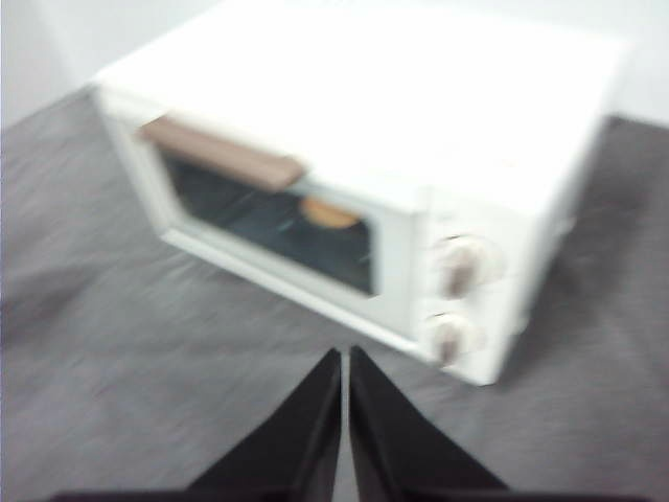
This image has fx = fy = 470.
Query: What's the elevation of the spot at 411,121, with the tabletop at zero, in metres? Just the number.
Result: 0.206
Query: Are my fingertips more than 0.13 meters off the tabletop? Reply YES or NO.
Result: YES.
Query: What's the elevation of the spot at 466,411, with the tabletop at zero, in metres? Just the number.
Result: 0.000
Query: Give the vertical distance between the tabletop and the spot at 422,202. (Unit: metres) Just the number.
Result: 0.188
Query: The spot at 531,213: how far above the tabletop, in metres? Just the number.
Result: 0.200
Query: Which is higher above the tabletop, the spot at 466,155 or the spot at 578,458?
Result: spot at 466,155
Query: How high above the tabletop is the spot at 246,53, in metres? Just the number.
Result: 0.208
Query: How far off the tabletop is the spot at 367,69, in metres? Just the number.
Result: 0.207
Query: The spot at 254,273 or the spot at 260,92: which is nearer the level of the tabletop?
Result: spot at 254,273
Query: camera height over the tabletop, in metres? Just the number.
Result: 0.364
